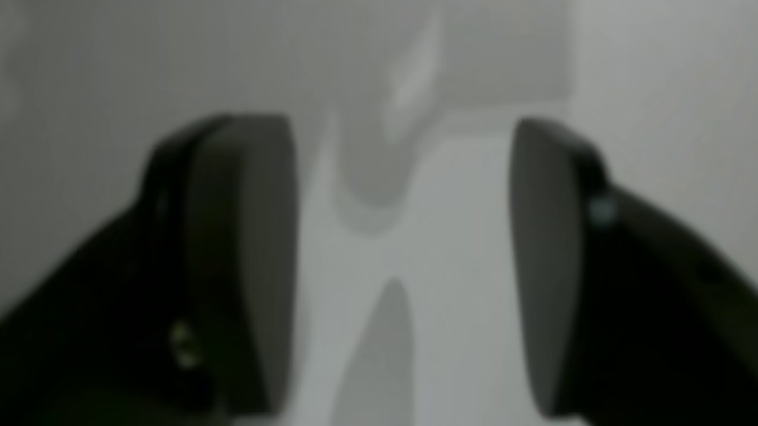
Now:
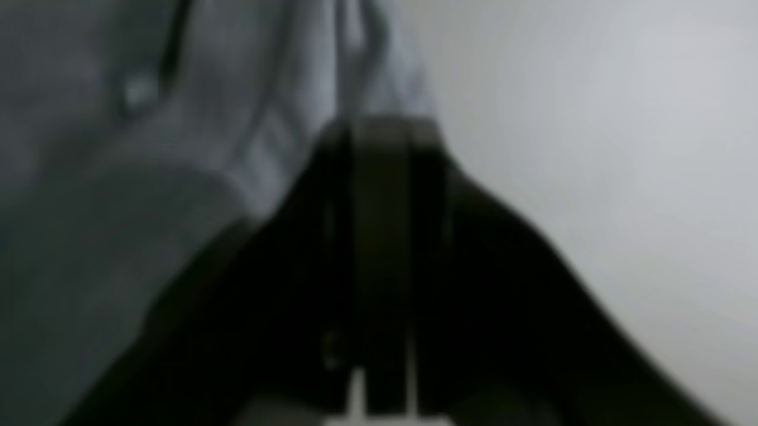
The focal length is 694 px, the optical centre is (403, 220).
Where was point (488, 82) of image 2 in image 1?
out of view
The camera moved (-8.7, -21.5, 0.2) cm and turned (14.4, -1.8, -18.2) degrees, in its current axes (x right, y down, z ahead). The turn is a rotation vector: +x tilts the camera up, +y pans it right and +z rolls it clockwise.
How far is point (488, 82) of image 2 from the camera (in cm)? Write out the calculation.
Match in image 1: out of view, so can't triangulate
Depth ≈ 16.5 cm
